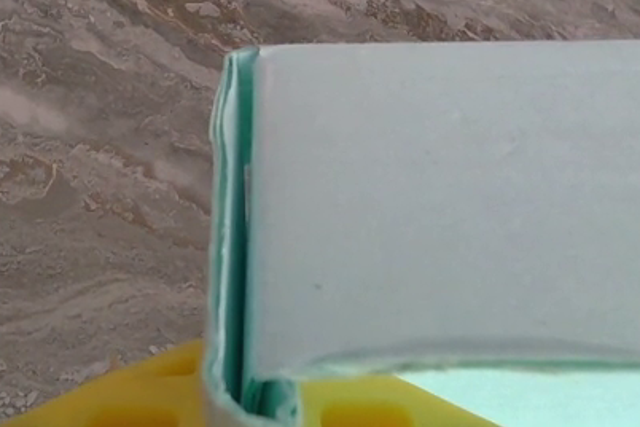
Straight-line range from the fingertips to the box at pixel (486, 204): 5.1 cm.
